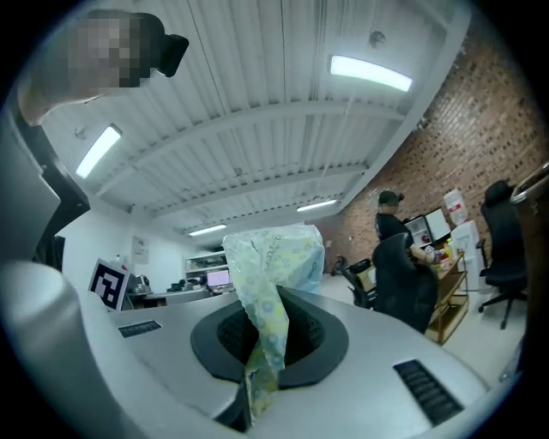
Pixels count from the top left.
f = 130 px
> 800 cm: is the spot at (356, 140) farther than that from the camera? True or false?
False
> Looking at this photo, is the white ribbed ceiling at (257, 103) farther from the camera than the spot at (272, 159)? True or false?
False
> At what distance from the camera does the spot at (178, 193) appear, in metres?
4.848 m
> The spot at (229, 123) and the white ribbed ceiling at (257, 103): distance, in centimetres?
84.5 cm
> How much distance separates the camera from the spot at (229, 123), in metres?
2.481 m
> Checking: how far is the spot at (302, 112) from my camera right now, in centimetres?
243.7 cm
